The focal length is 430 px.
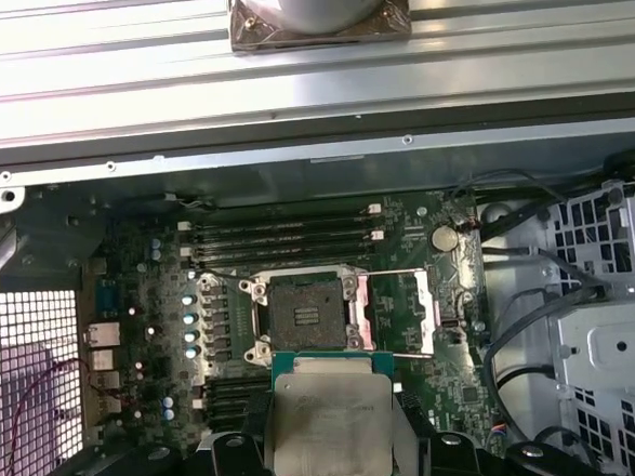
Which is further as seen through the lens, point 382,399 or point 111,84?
point 111,84

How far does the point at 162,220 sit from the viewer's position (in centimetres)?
34.3

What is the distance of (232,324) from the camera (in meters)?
0.335

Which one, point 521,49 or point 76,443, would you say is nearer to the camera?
point 76,443

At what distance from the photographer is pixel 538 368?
339mm

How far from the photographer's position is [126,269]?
1.114 ft

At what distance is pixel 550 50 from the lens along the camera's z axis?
1.242 feet

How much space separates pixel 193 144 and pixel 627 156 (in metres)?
0.270

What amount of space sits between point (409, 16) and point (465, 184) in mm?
166

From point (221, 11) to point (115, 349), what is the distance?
11.95 inches

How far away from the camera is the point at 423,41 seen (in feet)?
1.256

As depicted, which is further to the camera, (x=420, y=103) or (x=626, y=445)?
(x=420, y=103)

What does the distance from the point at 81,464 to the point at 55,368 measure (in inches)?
2.82

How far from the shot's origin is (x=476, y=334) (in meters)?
0.335

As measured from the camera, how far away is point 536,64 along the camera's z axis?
1.239 ft

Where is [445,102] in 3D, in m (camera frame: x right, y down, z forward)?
(0.111, -0.118, 0.378)

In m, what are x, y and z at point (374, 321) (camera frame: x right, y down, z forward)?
(0.045, 0.066, 0.336)

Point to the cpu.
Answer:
[329,428]
